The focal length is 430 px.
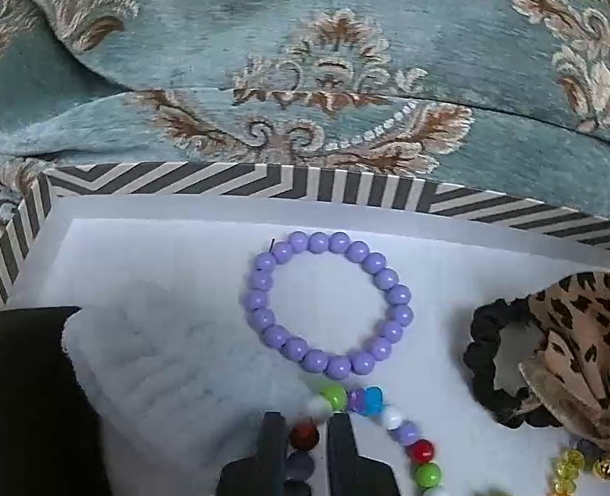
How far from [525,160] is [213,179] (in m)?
0.177

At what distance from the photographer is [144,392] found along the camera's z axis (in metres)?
0.120

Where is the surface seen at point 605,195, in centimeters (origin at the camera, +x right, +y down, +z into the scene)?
(19.3, -4.3, 22.9)

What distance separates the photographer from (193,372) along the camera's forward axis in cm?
12.8

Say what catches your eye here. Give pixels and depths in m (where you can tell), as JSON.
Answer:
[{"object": "purple bead bracelet", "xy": [396, 293]}, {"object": "teal patterned cushion", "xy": [378, 9], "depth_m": 0.216}, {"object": "multicoloured bead bracelet", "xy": [410, 439]}, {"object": "black scrunchie", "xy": [490, 358], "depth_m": 0.152}, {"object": "black pouch", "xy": [22, 428], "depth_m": 0.109}]

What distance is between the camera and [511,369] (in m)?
0.155

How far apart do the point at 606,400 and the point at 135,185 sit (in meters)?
0.220

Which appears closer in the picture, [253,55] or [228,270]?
[228,270]

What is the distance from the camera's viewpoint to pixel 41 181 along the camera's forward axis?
177 mm

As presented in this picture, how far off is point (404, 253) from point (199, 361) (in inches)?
4.20

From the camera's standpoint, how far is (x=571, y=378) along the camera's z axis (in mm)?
131

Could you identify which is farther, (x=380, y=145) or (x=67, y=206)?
(x=380, y=145)

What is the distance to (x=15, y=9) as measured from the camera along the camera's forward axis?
0.185 metres

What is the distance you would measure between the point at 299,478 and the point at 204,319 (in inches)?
2.51

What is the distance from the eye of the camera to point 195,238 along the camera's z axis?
0.194 meters

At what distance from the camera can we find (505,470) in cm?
13.6

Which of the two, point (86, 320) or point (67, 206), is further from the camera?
point (67, 206)

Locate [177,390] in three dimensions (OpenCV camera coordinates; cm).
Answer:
(-3.9, 4.2, 12.2)
